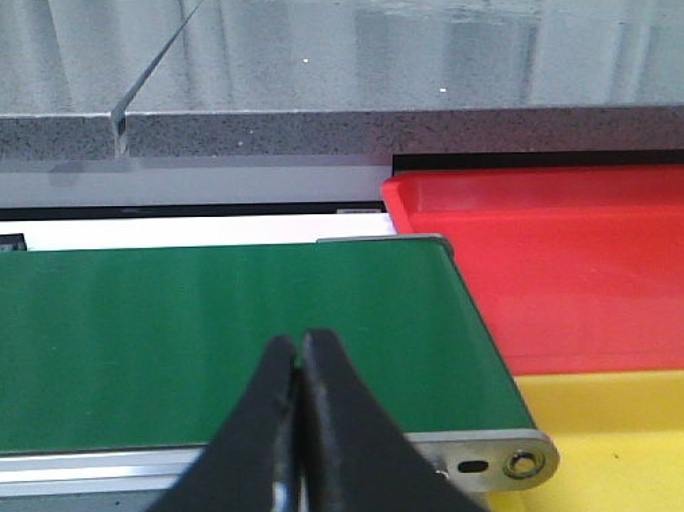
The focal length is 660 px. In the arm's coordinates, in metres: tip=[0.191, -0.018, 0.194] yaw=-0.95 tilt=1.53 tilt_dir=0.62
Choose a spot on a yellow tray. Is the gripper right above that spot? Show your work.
Yellow tray: pixel (636, 454)
Where the gripper would land: below the image
Offset right in the image ≈ 0.164 m
Offset up in the image ≈ 0.159 m
Image right, in the arm's axes = (cos(yaw), sin(yaw)) = (cos(-0.95), sin(-0.95)) = (0.582, -0.813)
Image up, in the arm's axes = (-sin(yaw), cos(yaw)) = (0.813, 0.582)
Move = offset right × image right + offset up × image up = 0.164 × (0.582, -0.813) + 0.159 × (0.813, 0.582) = (0.225, -0.041) m
Goal = tip + move = (0.191, -0.018) + (0.225, -0.041) = (0.416, -0.059) m
Distance to move = √(0.225² + (-0.041)²) = 0.229 m
Lined up (within 0.02 m)? 0.229 ≥ 0.02, so no
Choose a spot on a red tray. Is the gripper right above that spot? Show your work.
Red tray: pixel (582, 262)
Where the gripper would land: below the image
Offset right in the image ≈ 0.208 m
Offset up in the image ≈ 0.341 m
Image right, in the arm's axes = (cos(yaw), sin(yaw)) = (cos(-0.95), sin(-0.95)) = (0.582, -0.813)
Image up, in the arm's axes = (-sin(yaw), cos(yaw)) = (0.813, 0.582)
Move = offset right × image right + offset up × image up = 0.208 × (0.582, -0.813) + 0.341 × (0.813, 0.582) = (0.398, 0.029) m
Goal = tip + move = (0.191, -0.018) + (0.398, 0.029) = (0.589, 0.011) m
Distance to move = √(0.398² + 0.029²) = 0.399 m
Lined up (within 0.02 m)? 0.399 ≥ 0.02, so no
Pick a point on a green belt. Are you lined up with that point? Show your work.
Green belt: pixel (138, 333)
Where the gripper would land: below the image
Offset right in the image ≈ -0.077 m
Offset up in the image ≈ 0.168 m
Image right, in the arm's axes = (cos(yaw), sin(yaw)) = (cos(-0.95), sin(-0.95)) = (0.582, -0.813)
Image up, in the arm's axes = (-sin(yaw), cos(yaw)) = (0.813, 0.582)
Move = offset right × image right + offset up × image up = -0.077 × (0.582, -0.813) + 0.168 × (0.813, 0.582) = (0.092, 0.160) m
Goal = tip + move = (0.191, -0.018) + (0.092, 0.160) = (0.283, 0.142) m
Distance to move = √(0.092² + 0.160²) = 0.185 m
Lined up (within 0.02 m)? 0.185 ≥ 0.02, so no
